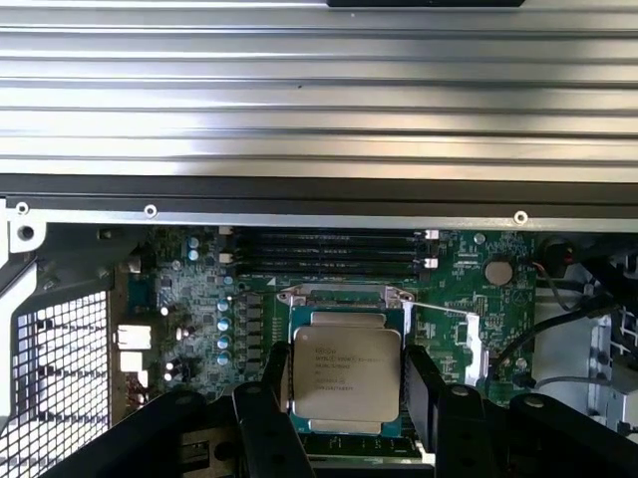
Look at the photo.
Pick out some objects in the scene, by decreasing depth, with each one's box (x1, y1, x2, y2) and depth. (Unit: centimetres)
1. metal mesh grille: [0, 292, 110, 478]; 32.3 cm
2. black cable: [536, 279, 585, 295]; 31.1 cm
3. green motherboard: [129, 227, 536, 457]; 30.1 cm
4. black RAM slot: [237, 268, 417, 281]; 29.6 cm
5. black cable: [534, 375, 611, 390]; 29.6 cm
6. black RAM slot: [234, 227, 423, 239]; 29.3 cm
7. metal CPU socket bracket: [277, 284, 415, 309]; 29.3 cm
8. black RAM slot: [234, 240, 429, 254]; 29.3 cm
9. white plastic connector: [218, 253, 233, 264]; 27.9 cm
10. black cable: [484, 296, 617, 396]; 25.0 cm

